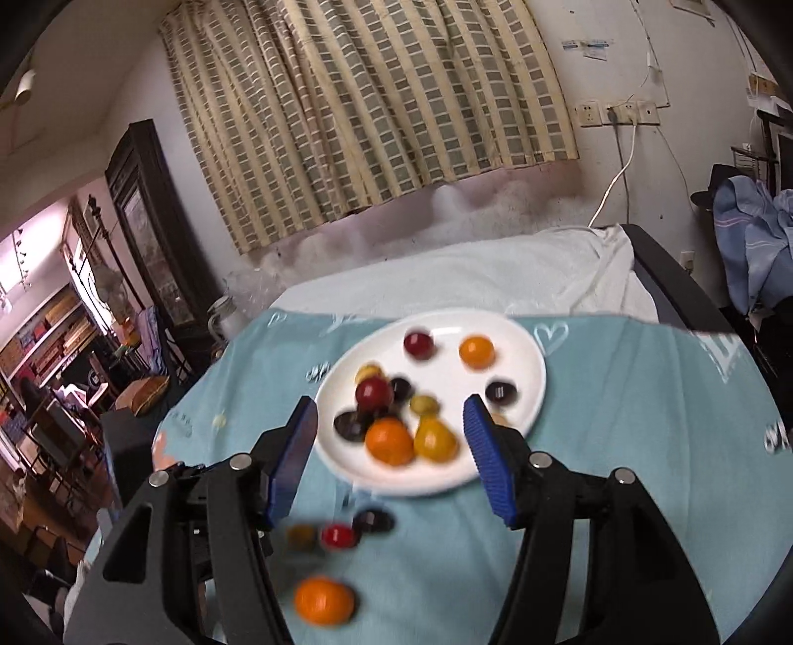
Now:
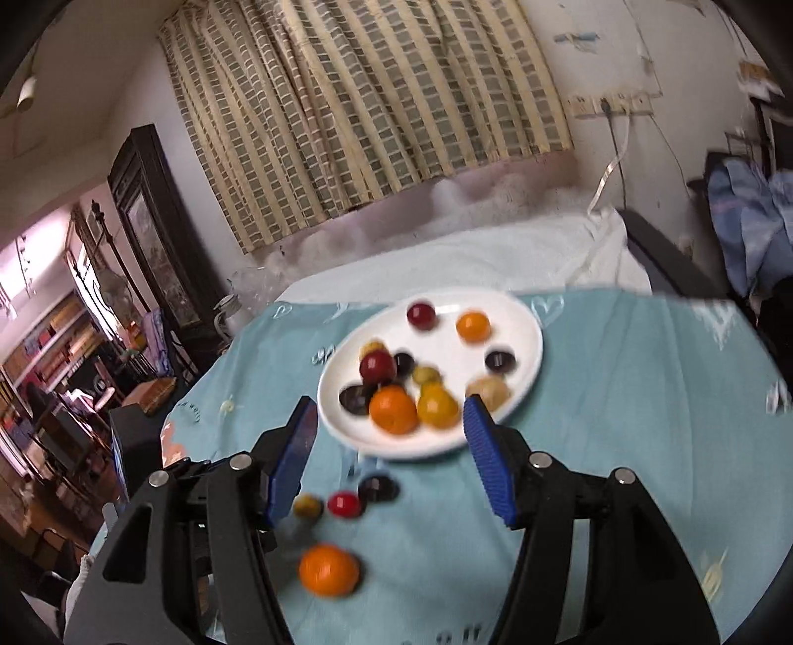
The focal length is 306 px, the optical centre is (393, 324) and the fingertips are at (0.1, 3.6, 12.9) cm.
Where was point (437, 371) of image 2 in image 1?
[436, 401]
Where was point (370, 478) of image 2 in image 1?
[365, 511]
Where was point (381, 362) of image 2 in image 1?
[378, 390]
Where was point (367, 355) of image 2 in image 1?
[363, 382]
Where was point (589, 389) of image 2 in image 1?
[592, 425]
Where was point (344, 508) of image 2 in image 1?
[338, 540]
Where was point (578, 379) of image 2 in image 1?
[581, 414]
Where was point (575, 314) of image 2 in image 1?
[580, 341]
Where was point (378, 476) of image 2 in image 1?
[373, 509]
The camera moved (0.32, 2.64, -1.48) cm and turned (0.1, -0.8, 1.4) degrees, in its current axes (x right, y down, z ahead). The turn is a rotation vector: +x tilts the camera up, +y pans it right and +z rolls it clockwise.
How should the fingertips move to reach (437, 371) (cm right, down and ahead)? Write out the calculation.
Same point in image 1: (436, 401)
Lens distortion: small
With the camera's turn undone = (436, 401) rotated by (-0.1, 0.8, -1.4) degrees = (442, 401)
Parallax in y = 401 - 371 = 30 px
Pixels from centre = 401 - 324 = 77 px
Depth = (focal length * move down - pixels from centre * move ahead) / parallax = (306 * 2.64 - 77 * (-1.48)) / 30 = (807.84 - (-113.96)) / 30 = 921.8 / 30 = 30.7 cm
Right of the camera ≈ 4.5 cm
Down from the camera ≈ 4.9 cm
Offset = (right, down, depth) - fingertips = (4.5, 4.9, 30.7) - (0.1, 3.6, 12.9) = (4.4, 1.3, 17.8) cm
Would the fingertips close on that exact spot? no
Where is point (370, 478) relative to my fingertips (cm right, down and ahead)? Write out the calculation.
Same point in image 1: (365, 511)
Lens distortion: too large to triangulate
Depth by eye ≈ 23.9 cm
Right of the camera ≈ -2.0 cm
Down from the camera ≈ 13.3 cm
Offset = (right, down, depth) - fingertips = (-2.0, 13.3, 23.9) - (0.1, 3.6, 12.9) = (-2.1, 9.7, 11.0) cm
Would the fingertips close on that exact spot? no
